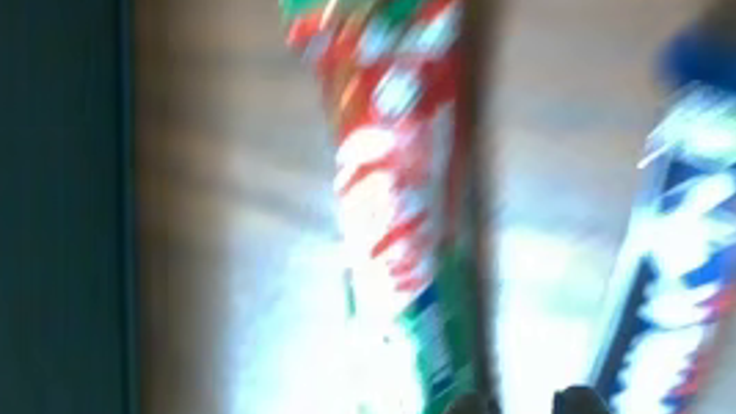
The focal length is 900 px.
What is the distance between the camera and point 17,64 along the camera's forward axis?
22.7 cm

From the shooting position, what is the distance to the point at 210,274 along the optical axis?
0.863 feet

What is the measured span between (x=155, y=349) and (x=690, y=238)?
0.549 feet

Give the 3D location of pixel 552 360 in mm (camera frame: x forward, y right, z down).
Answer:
(222, 46, 38)

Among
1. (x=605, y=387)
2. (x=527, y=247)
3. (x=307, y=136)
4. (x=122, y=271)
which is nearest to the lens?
(x=605, y=387)

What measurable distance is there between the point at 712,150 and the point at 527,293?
0.069m

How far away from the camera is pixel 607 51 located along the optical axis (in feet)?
0.647

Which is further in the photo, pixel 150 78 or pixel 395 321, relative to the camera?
pixel 150 78

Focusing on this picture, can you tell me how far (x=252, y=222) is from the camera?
0.828ft

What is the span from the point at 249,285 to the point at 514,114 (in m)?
0.092

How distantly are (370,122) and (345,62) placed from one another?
0.048 ft

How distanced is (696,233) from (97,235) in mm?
164

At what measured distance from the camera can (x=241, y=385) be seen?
0.268 meters

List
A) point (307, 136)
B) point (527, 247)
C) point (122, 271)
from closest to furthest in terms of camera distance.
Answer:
point (527, 247), point (307, 136), point (122, 271)

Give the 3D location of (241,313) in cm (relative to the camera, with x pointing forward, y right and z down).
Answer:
(26.1, -3.4, 2.9)

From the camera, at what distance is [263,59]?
23.9 centimetres

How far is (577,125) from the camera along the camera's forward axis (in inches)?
8.05

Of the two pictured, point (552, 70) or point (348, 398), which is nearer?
point (552, 70)

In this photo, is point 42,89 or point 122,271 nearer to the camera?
point 42,89

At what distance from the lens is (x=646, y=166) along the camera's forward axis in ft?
0.655

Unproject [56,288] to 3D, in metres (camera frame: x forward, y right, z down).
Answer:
(0.250, -0.079, 0.020)

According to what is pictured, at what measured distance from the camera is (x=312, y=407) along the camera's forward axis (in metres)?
0.258

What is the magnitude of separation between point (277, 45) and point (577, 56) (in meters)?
0.080
